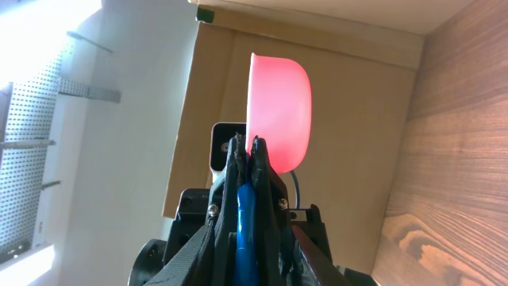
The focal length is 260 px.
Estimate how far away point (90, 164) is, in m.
2.188
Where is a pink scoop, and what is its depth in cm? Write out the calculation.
Pixel: (279, 103)
Edge pixels: (276, 171), (282, 58)
Apparent size = √((282 - 276)² + (171 - 58)²) = 113 px
True size ≈ 6.2 cm
Depth = focal length · true size / apparent size = 260 · 6.2 / 113 = 14.3 cm
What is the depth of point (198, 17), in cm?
88.6
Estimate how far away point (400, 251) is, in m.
0.696
